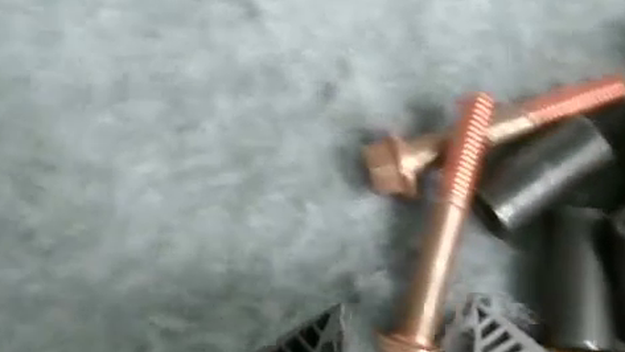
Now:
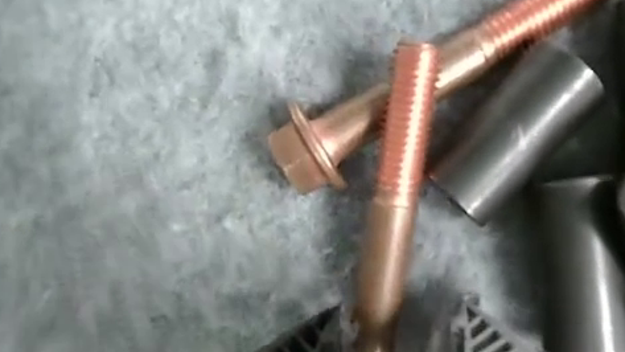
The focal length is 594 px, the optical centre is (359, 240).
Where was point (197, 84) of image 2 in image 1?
[310, 104]
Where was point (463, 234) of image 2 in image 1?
[491, 247]
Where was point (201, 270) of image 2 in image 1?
[277, 240]
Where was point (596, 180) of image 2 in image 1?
[599, 215]
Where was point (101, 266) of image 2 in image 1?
[199, 222]
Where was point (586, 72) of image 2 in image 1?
[601, 139]
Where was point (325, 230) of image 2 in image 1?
[384, 227]
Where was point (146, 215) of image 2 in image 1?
[246, 190]
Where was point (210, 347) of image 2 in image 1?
[271, 302]
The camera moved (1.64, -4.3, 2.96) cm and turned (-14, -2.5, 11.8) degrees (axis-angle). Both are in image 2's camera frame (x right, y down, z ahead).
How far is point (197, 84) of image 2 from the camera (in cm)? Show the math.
Match in image 1: (310, 104)
Lens distortion: small
Without the rotation = (310, 104) rotated by (14, 2.5, -11.8) degrees = (288, -47)
Disparity in y = -47 - 84 = -131 px
Pixels from centre = -47 - 240 = -287 px
Depth = (focal length * move down - pixels from centre * move ahead) / disparity = (594 * (-4.3) - (-287) * 2.96) / (-131) = (-2554.2 - (-849.52)) / (-131) = -1704.68 / (-131) = 13.0 cm
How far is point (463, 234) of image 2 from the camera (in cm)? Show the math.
Match in image 1: (491, 247)
Lens distortion: small
Without the rotation = (491, 247) rotated by (14, 2.5, -11.8) degrees = (507, 68)
Disparity in y = 68 - 234 = -166 px
Pixels from centre = 68 - 240 = -172 px
Depth = (focal length * move down - pixels from centre * move ahead) / disparity = (594 * (-4.3) - (-172) * 2.96) / (-166) = (-2554.2 - (-509.12)) / (-166) = -2045.08 / (-166) = 12.3 cm
